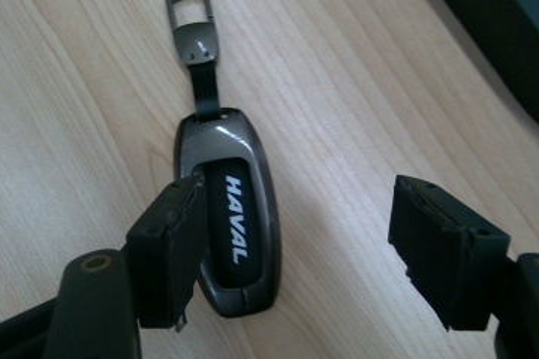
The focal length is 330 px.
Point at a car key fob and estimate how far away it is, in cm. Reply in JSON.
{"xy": [219, 153], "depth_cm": 13.7}
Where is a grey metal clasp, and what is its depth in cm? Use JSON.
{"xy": [196, 33], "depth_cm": 15.0}
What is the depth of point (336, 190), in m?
0.155
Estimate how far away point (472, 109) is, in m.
0.162
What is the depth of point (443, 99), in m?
0.162
